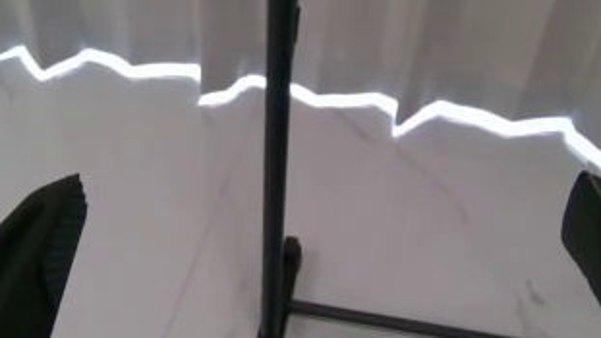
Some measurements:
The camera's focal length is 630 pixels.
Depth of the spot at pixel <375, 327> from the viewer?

Along the camera's viewing axis, the spot at pixel <375, 327> is 0.93 metres out.

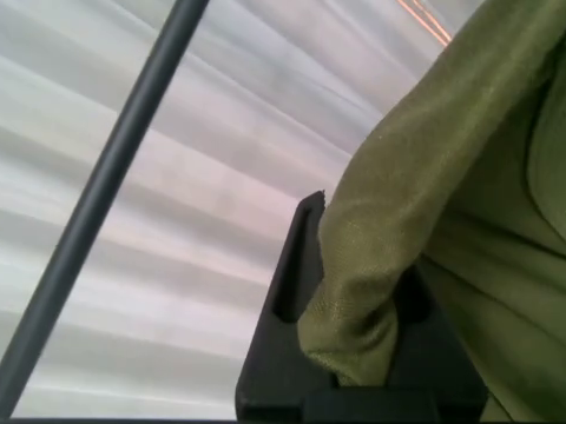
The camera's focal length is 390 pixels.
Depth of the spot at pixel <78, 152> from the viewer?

Along the camera's viewing axis, the spot at pixel <78, 152> is 0.88 metres out.

